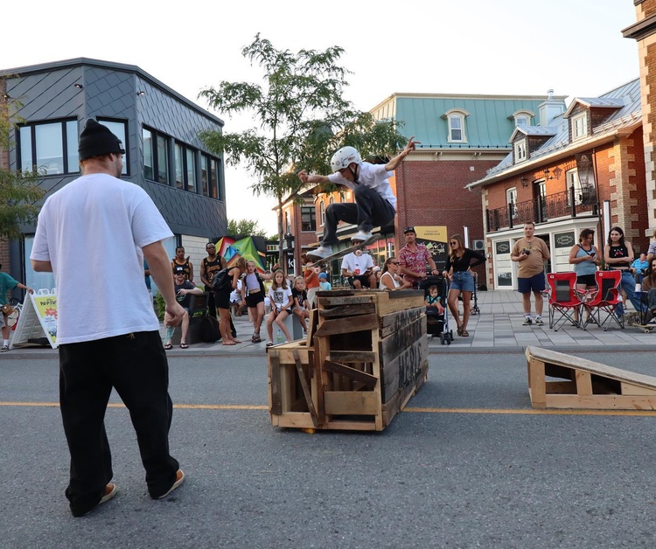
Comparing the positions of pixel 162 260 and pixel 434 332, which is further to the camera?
pixel 434 332

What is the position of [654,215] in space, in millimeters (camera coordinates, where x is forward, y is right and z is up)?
(19774, 10773, 1948)

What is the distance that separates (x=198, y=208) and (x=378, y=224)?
65.9 feet

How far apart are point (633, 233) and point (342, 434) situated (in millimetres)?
24664

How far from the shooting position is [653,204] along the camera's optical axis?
1976 cm

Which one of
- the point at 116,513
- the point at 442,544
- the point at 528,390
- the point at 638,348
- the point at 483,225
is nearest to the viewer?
the point at 442,544

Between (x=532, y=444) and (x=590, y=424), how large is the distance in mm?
761

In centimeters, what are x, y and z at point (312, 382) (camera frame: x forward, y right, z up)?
(462, -12, -83)

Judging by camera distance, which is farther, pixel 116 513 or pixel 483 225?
pixel 483 225

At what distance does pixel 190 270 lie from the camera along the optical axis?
12.2 metres

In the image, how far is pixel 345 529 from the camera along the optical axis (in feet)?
9.34

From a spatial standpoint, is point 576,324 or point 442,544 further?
point 576,324

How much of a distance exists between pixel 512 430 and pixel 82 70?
19.7m

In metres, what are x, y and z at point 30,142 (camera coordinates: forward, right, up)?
(20.82, -10.33, 4.57)

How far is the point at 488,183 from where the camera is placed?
34.9m

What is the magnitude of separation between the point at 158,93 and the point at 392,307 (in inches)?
774

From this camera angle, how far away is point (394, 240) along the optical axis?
36.7m

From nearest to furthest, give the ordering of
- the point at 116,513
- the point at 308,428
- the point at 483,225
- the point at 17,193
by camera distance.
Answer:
1. the point at 116,513
2. the point at 308,428
3. the point at 17,193
4. the point at 483,225

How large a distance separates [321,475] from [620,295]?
9.57 metres

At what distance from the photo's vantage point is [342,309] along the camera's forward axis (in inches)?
182

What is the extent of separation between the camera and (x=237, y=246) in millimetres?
21346

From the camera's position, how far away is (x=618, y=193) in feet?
85.3

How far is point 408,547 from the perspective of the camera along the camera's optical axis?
8.63 feet
